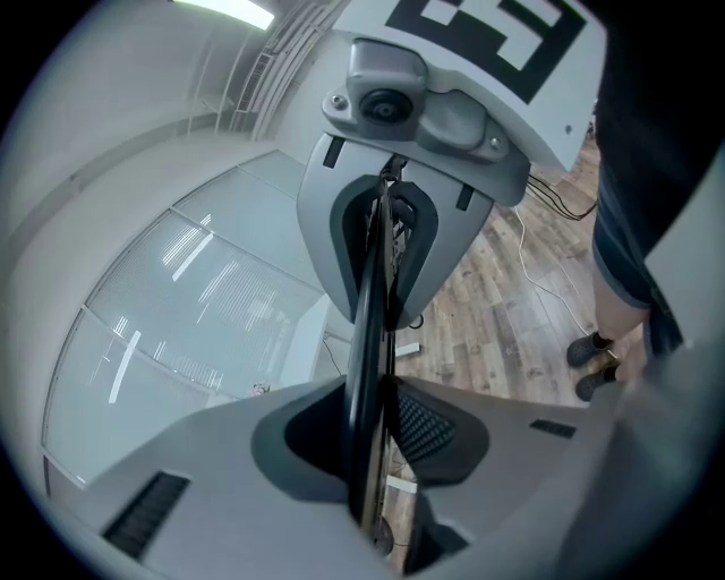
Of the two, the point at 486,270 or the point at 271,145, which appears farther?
the point at 271,145

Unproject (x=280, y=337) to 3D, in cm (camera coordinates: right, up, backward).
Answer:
(-59.5, -34.3, -113.9)

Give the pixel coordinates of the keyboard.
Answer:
(366, 364)

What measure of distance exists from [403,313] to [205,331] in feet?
4.188

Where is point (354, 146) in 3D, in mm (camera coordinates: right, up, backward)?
(-4, 67, -66)

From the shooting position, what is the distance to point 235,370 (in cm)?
86.2

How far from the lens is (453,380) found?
843 millimetres

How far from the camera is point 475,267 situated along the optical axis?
1.067 m

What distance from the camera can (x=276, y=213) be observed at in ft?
5.157

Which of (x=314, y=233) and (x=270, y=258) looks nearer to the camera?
(x=314, y=233)

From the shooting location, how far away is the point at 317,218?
0.086 meters

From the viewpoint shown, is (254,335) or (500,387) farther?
(254,335)

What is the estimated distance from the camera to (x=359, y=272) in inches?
4.20

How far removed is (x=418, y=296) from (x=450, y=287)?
1.243m

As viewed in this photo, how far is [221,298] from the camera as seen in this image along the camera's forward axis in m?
0.976

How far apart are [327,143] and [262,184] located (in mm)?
2223

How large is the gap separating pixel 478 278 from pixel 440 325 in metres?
0.415

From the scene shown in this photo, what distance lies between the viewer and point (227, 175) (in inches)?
53.20
